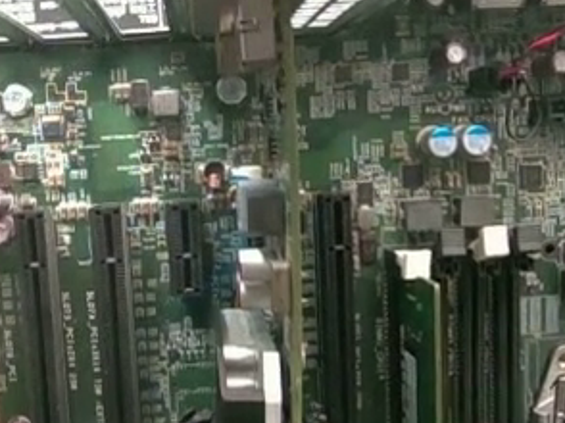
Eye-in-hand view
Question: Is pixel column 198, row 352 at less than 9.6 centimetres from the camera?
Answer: Nope

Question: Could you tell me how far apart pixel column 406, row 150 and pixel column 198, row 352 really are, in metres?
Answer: 0.081 metres

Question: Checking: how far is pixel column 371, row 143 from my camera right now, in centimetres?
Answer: 21.3 centimetres

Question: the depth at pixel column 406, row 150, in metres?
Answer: 0.214 metres

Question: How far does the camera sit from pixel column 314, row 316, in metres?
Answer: 0.214 metres

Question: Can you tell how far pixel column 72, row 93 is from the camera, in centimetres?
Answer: 20.2 centimetres

